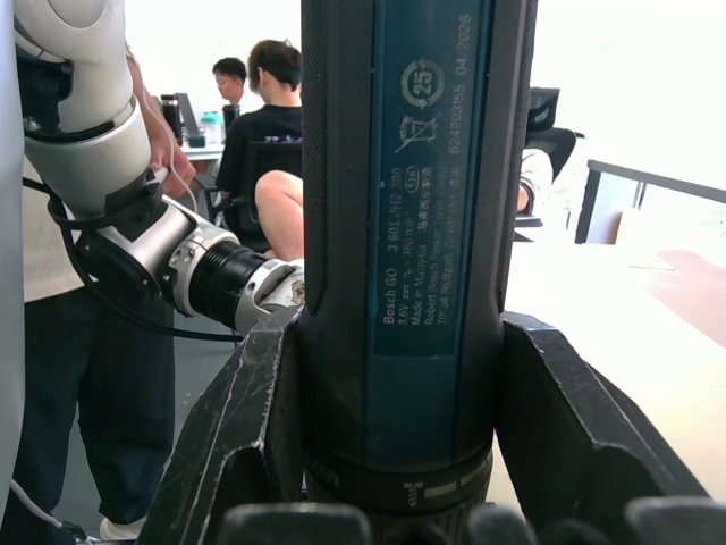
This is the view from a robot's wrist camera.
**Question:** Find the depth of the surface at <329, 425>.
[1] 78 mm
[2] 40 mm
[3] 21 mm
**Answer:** 1

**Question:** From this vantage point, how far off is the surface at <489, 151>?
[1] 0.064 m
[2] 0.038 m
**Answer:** 1

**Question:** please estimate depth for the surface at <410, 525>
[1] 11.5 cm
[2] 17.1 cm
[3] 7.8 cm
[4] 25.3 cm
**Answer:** 3

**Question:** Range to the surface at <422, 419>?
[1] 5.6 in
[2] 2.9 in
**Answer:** 2

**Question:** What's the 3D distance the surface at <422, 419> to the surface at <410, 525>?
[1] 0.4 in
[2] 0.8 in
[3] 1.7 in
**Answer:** 2

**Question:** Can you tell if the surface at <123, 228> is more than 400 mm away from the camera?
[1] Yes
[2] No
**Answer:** 2

